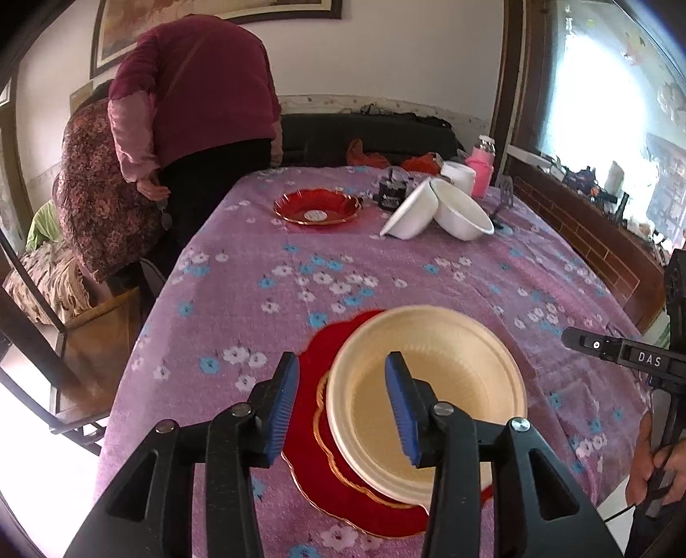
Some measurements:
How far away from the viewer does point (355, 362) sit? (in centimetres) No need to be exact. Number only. 18
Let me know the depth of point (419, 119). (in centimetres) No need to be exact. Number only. 145
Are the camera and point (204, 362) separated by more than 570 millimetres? No
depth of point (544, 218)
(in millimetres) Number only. 1035
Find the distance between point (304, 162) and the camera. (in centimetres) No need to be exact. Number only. 139
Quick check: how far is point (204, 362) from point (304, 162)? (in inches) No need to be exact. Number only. 56
